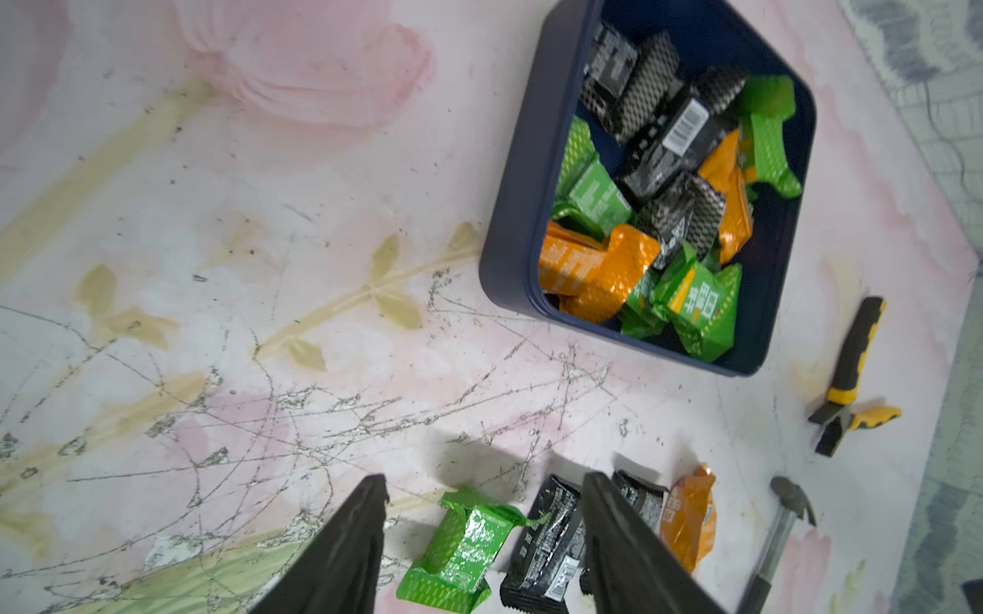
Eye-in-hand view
1. After turning the image a quarter turn counterclockwise, would the green packet at (442, 583) sit below or above the orange packet at (687, 527)?
below
2. To push the orange packet at (687, 527) away from the gripper, which side of it should your hand go on, left or right, as seen from the camera?
left
